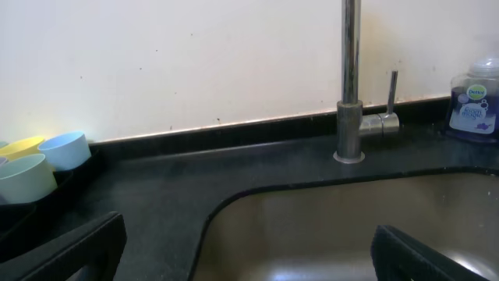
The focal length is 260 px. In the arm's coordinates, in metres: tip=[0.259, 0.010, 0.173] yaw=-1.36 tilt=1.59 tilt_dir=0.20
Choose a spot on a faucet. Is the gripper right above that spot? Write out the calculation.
Faucet: at (357, 126)
Spot straight below the gripper: below the image
Error right in the image ≈ 0.138 m
Error up in the image ≈ 0.274 m
Image right, in the arm's axes = (cos(yaw), sin(yaw)) = (cos(-1.36), sin(-1.36)) = (0.209, -0.978)
Image up, in the arm's axes = (-sin(yaw), cos(yaw)) = (0.978, 0.209)
Move = error right × image right + error up × image up = 0.138 × (0.209, -0.978) + 0.274 × (0.978, 0.209) = (0.297, -0.078) m
Target = tip + move = (0.259, 0.010) + (0.297, -0.078) = (0.556, -0.068) m
Length of the move = √(0.297² + (-0.078)²) = 0.307 m
Lined up (within 0.02 m)? 0.307 ≥ 0.02, so no
